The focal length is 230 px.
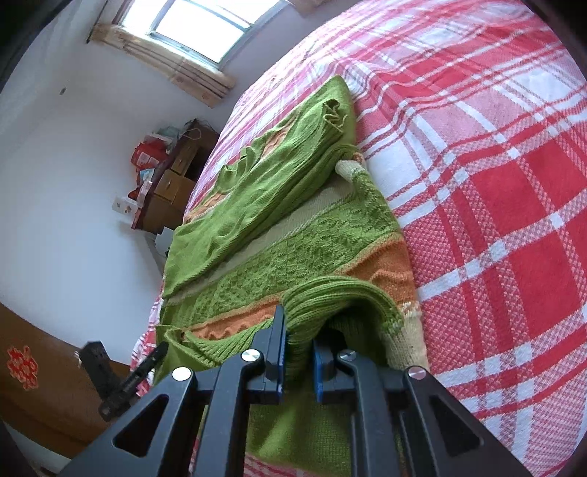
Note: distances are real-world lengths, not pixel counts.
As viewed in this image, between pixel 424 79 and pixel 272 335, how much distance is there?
224mm

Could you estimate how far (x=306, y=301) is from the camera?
97 millimetres

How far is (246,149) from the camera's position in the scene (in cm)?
34.6

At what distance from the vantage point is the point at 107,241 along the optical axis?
4.838ft

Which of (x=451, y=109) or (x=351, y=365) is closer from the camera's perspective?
(x=351, y=365)

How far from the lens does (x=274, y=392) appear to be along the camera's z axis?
2.49 inches

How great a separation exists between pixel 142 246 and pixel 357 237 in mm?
2124

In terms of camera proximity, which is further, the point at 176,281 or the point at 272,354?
the point at 176,281

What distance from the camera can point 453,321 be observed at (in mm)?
71

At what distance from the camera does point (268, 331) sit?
0.311 feet

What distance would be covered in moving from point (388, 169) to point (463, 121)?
0.208 feet

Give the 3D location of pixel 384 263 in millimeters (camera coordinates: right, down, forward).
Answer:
(43, 12, 100)

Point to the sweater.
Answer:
(293, 227)

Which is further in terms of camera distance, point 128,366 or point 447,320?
point 128,366

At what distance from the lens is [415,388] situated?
0.177ft

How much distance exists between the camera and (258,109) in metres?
0.534

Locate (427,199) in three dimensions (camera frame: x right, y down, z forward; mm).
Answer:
(70, -21, 103)

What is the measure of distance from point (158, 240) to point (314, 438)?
205.0 centimetres
